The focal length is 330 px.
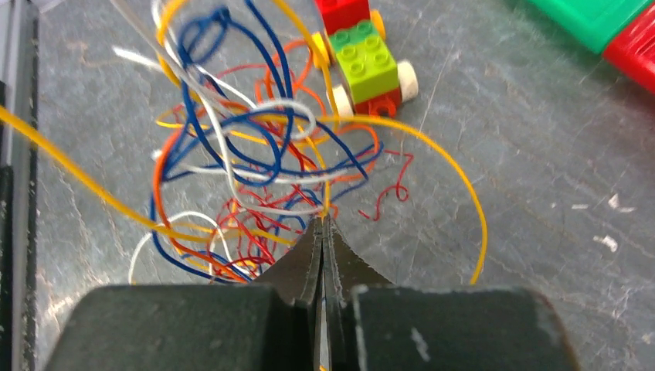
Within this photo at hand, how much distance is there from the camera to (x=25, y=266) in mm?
270

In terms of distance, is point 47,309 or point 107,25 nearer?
point 47,309

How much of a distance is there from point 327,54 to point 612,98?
0.198 m

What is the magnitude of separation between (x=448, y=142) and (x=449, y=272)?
3.46 inches

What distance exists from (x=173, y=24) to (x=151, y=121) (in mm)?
139

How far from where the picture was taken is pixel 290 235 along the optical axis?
0.226 metres

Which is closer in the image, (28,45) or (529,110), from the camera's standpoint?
(529,110)

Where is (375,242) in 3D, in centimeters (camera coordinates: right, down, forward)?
(3.1, 3.5, 20.8)

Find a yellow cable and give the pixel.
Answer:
[461,172]

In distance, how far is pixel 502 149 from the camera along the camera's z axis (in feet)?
0.706

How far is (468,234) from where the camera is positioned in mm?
197

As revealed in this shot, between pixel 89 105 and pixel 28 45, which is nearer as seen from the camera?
pixel 89 105

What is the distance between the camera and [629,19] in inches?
7.26

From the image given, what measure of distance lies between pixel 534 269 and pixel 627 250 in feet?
0.154

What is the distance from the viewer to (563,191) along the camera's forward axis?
195 millimetres

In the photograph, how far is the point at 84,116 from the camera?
1.111ft

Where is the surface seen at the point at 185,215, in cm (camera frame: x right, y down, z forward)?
(-10.6, 2.2, 25.2)

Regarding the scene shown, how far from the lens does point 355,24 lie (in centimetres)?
22.9

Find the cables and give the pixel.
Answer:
(247, 171)
